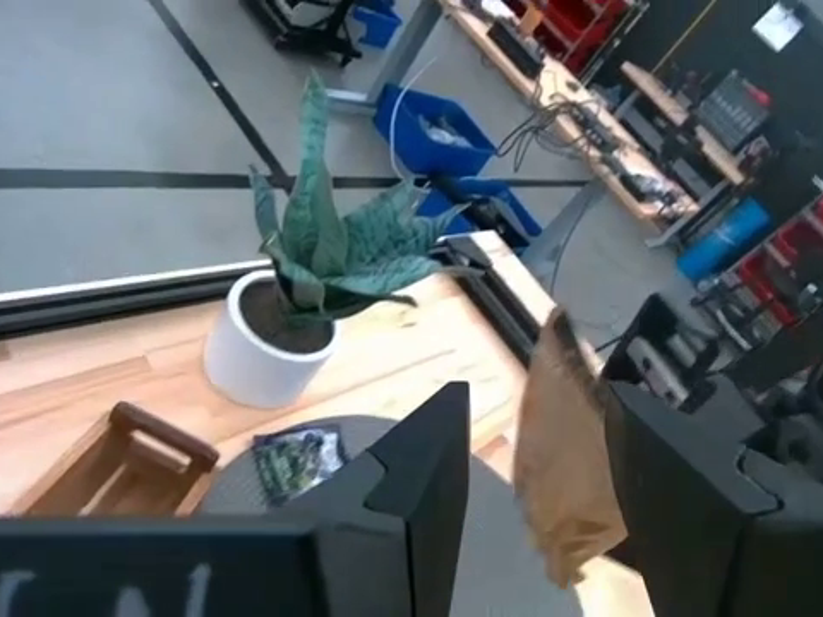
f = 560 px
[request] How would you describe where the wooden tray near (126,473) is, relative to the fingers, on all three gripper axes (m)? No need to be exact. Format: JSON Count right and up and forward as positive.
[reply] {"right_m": -0.25, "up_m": -0.17, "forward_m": 0.21}
